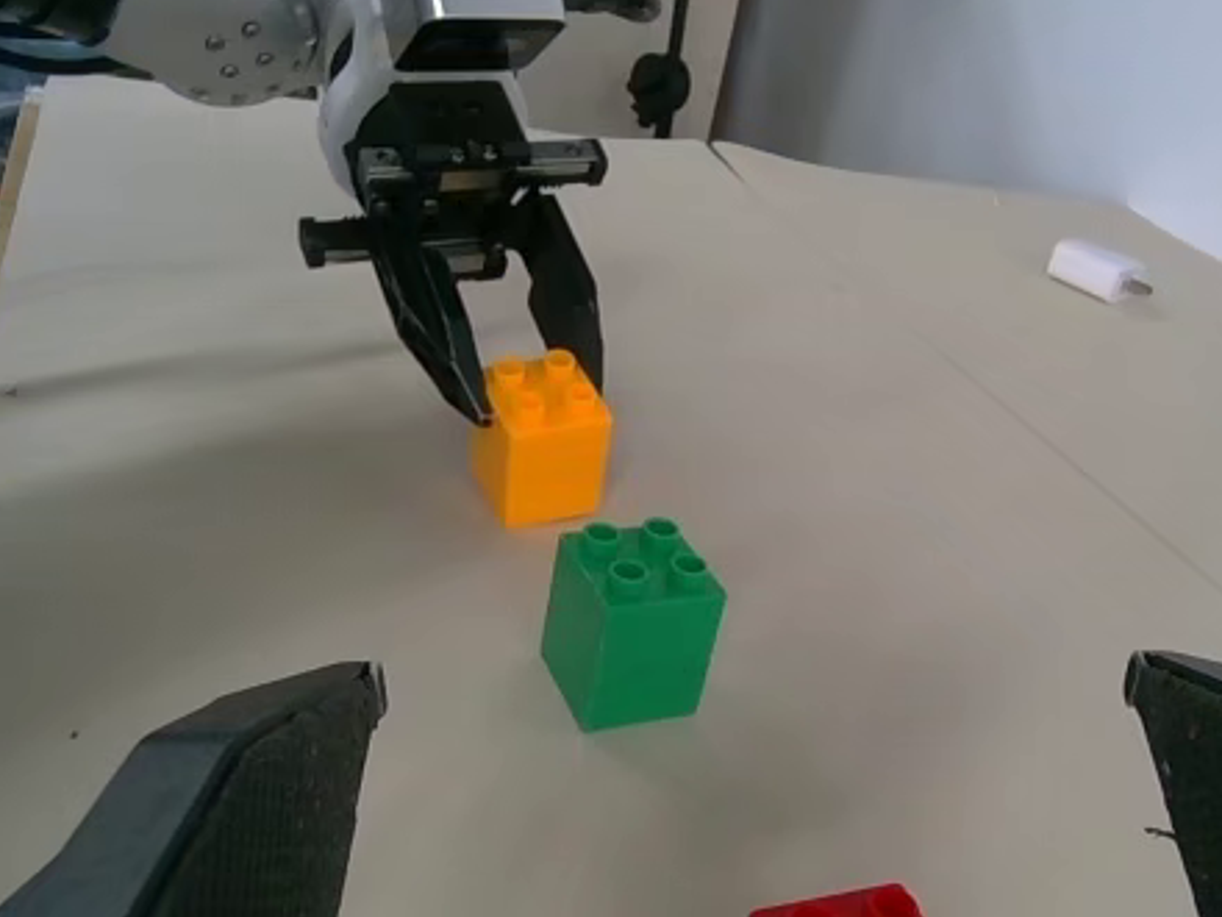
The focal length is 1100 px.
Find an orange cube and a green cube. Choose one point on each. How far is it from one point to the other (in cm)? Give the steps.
Orange cube: pixel (540, 454), depth: about 32.2 cm
Green cube: pixel (637, 604), depth: about 25.2 cm
Gap across the image: about 5.5 cm
Depth gap = 32.2 - 25.2 = 7.0 cm
Total distance = sqrt(gap across the image^2 + depth gap^2) = sqrt(5.5^2 + 7.0^2) = 8.9 cm
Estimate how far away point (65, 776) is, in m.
0.228
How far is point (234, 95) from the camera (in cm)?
34.7
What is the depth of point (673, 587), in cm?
26.1
